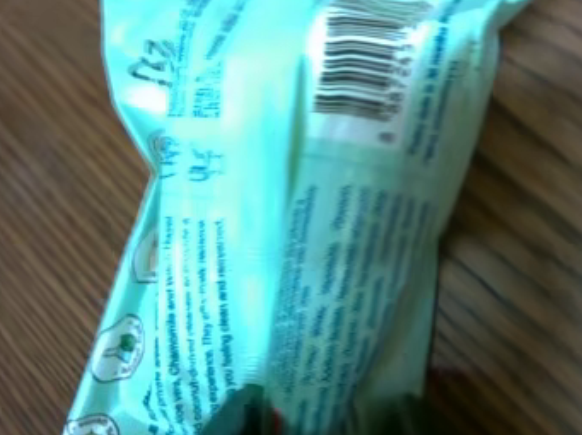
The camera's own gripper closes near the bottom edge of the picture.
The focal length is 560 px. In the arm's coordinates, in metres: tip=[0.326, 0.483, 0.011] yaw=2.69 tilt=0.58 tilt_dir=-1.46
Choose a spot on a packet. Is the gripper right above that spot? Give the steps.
Packet: pixel (301, 46)
Going straight down, the gripper lands at: (323, 424)
Gap right in the picture ≈ 0.002 m
Gap up in the picture ≈ 0.060 m
Picture right, in the arm's axes = (cos(yaw), sin(yaw)) = (cos(2.69), sin(2.69)) = (-0.900, 0.436)
Picture up, in the arm's axes = (-sin(yaw), cos(yaw)) = (-0.436, -0.900)
Move = gap right × picture right + gap up × picture up = 0.002 × (-0.900, 0.436) + 0.060 × (-0.436, -0.900) = (-0.028, -0.053) m
New position = tip + move = (0.326, 0.483) + (-0.028, -0.053) = (0.298, 0.430) m
Length of the move = √((-0.028)² + (-0.053)²) = 0.060 m
Lined up (within 0.02 m)? 0.060 ≥ 0.02, so no
